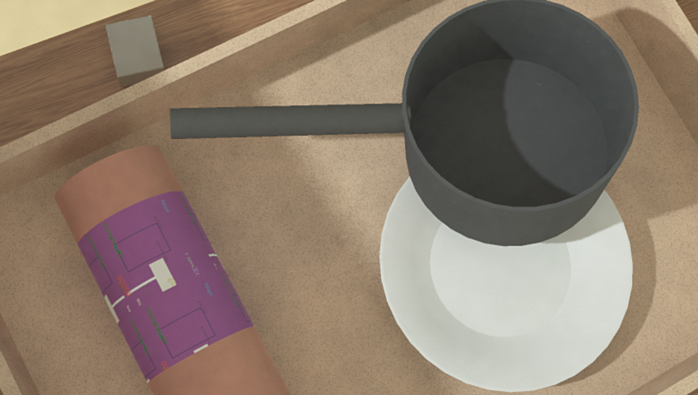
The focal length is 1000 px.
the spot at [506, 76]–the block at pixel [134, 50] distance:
306 mm
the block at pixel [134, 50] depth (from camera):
812 mm
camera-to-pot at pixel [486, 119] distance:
818 mm
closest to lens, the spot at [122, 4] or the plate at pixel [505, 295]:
The plate at pixel [505, 295]
